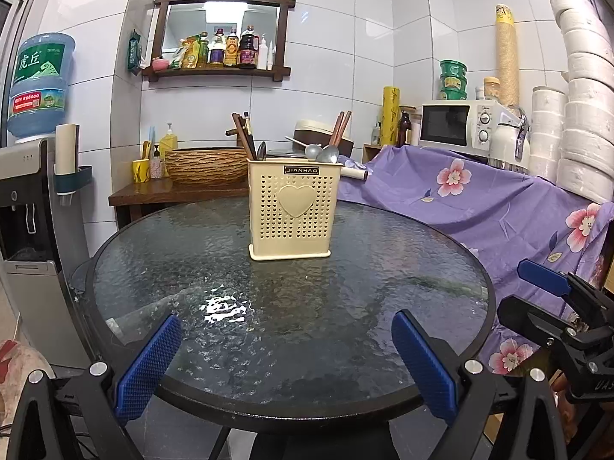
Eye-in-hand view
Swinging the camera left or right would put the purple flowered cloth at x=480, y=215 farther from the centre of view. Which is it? left
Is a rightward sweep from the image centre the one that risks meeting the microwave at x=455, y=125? yes
